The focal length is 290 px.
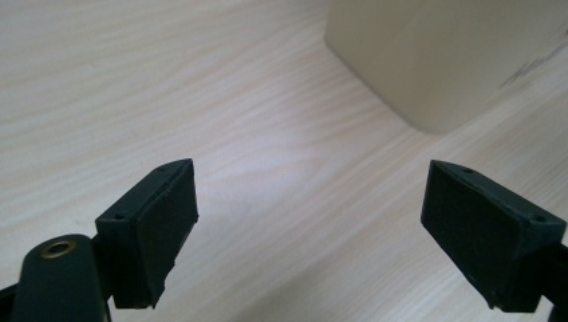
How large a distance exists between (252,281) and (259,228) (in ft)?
0.093

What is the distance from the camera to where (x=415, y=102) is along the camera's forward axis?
0.665ft

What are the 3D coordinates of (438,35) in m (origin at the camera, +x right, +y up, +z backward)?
(0.089, 0.072, -0.166)

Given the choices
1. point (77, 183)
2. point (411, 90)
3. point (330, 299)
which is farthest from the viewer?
point (411, 90)

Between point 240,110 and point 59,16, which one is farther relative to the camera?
point 59,16

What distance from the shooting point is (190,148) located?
0.630 ft

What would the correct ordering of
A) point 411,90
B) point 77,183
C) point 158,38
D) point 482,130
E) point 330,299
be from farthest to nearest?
point 158,38 > point 482,130 > point 411,90 > point 77,183 > point 330,299

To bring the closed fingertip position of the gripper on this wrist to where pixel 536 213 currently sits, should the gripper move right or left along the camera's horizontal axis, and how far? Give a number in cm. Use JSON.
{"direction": "right", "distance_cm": 4.7}

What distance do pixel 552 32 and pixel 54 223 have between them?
0.285 meters

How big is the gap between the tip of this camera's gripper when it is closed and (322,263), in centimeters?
6.9

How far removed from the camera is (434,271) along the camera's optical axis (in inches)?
6.42

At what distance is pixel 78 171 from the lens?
0.178 metres

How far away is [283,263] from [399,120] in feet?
0.450

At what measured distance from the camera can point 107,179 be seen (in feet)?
0.579

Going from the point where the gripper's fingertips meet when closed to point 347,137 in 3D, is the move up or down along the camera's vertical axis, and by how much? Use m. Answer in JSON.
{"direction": "up", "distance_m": 0.024}

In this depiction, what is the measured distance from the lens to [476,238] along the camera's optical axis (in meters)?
0.076

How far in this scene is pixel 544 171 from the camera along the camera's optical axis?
20.6cm

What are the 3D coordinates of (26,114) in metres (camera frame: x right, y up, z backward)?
(-0.175, 0.032, -0.196)

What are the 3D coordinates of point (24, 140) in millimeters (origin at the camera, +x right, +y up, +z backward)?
(-167, 14, -186)

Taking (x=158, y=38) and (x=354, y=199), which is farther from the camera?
(x=158, y=38)

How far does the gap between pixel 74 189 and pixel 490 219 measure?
20.2 cm

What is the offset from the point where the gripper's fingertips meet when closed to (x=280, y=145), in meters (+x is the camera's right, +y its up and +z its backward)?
(-0.012, 0.018, -0.086)

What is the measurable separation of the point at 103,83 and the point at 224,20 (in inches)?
4.65

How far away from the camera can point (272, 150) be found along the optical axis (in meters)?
0.196

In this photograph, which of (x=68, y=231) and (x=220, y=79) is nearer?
(x=68, y=231)

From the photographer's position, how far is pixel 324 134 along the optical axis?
0.677 feet

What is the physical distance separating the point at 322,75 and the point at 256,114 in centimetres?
6.8
